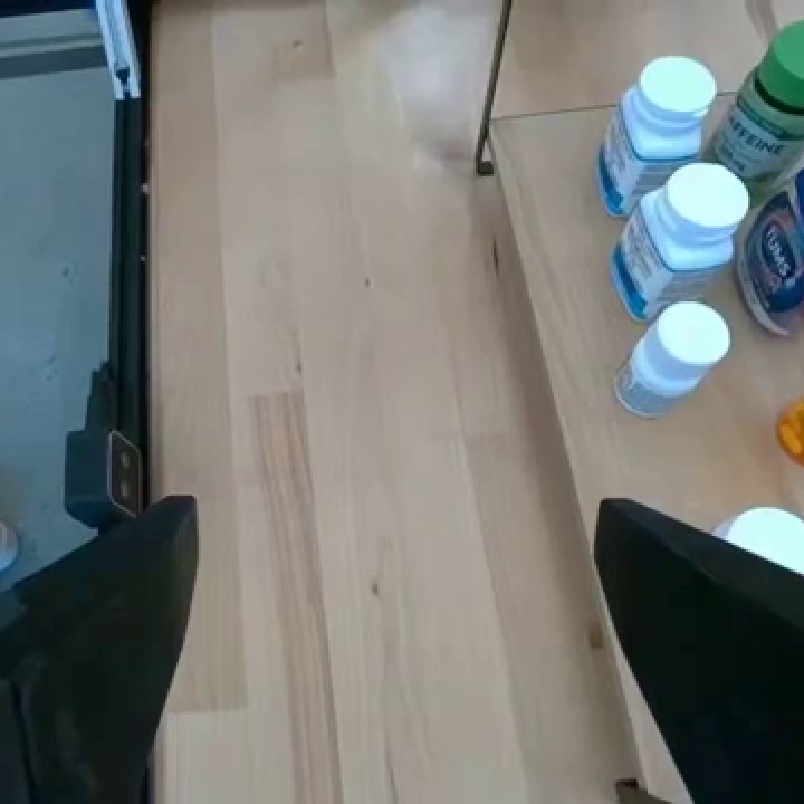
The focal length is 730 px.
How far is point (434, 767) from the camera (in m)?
0.38
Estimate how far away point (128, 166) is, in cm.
53.9
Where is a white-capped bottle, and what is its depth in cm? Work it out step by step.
Location: (655, 130)
Endpoints: (612, 122), (696, 153)
Size in the image = sqrt((696 - 612)^2 + (153 - 122)^2) = 90 px
Actual size ≈ 4.9 cm
Depth = focal length * actual size / size in the image = 730 * 4.9 / 90 = 39.7 cm
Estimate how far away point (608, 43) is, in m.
0.56
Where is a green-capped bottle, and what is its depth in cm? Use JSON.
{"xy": [802, 77], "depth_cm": 36.0}
